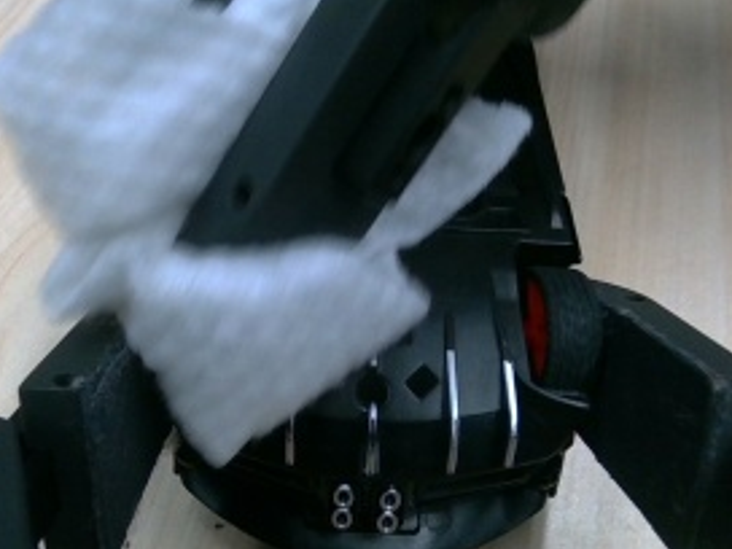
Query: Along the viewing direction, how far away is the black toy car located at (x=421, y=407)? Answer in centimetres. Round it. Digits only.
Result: 8
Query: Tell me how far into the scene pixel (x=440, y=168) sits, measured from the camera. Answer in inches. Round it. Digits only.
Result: 4
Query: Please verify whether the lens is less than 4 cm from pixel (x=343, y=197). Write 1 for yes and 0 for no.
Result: 0
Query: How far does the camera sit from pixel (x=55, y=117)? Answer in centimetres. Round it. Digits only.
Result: 6
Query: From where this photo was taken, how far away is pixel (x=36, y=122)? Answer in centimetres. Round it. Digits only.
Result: 6
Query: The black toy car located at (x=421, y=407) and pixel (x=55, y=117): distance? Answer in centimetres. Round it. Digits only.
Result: 6
